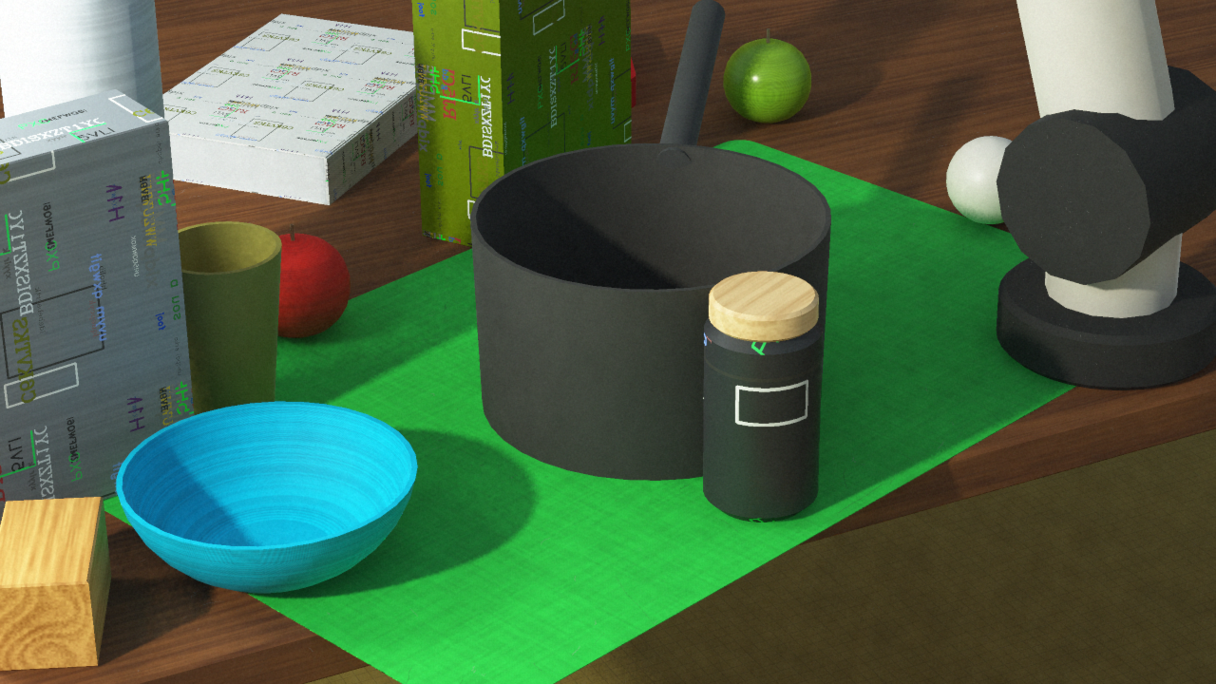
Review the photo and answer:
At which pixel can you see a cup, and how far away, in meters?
[231,312], 1.526 meters

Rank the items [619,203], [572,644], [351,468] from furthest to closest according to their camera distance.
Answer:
1. [619,203]
2. [351,468]
3. [572,644]

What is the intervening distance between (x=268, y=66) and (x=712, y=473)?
64.4cm

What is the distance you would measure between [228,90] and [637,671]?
775mm

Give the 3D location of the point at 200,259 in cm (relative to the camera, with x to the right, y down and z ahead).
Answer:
(-23.0, -4.6, 157.5)

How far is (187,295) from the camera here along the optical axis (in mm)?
1523

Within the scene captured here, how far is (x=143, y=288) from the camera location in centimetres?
146.4

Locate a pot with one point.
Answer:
[628,230]

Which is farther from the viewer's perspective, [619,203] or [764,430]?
[619,203]

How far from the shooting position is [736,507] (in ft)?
4.803

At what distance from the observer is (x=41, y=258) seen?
1419mm

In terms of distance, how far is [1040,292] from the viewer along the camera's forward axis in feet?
5.365

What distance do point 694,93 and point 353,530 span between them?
0.431 metres

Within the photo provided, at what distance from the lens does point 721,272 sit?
5.433 feet

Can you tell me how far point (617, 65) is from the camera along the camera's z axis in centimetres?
184.7

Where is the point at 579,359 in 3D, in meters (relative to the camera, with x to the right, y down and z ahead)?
(-0.015, 0.009, 1.486)

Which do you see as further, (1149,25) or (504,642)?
(1149,25)

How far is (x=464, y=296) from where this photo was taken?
1.717 m

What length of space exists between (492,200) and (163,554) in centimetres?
31.4
